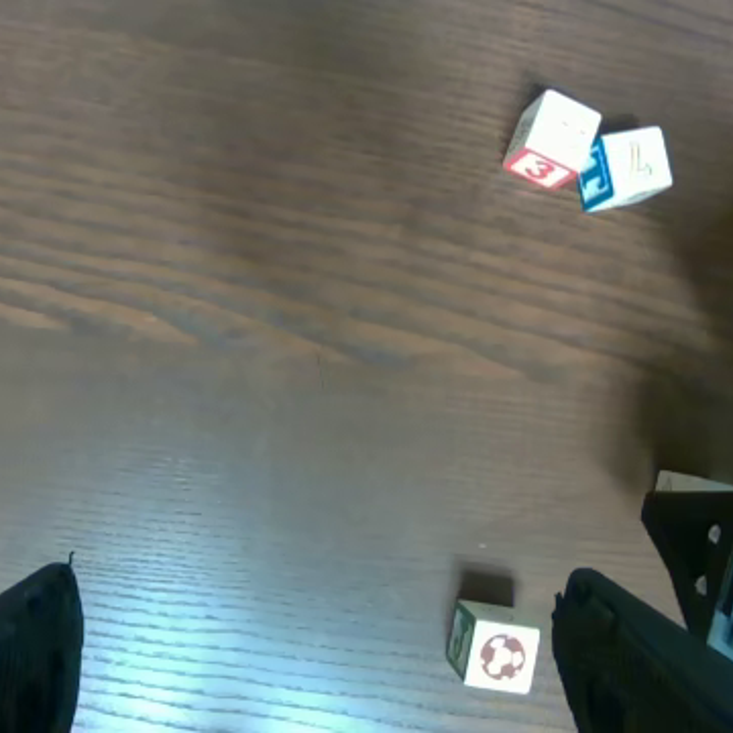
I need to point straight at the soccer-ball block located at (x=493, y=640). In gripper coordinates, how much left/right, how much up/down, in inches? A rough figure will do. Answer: Right by 3 inches, then down by 6 inches
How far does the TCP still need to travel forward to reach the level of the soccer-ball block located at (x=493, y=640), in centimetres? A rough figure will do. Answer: 14 centimetres
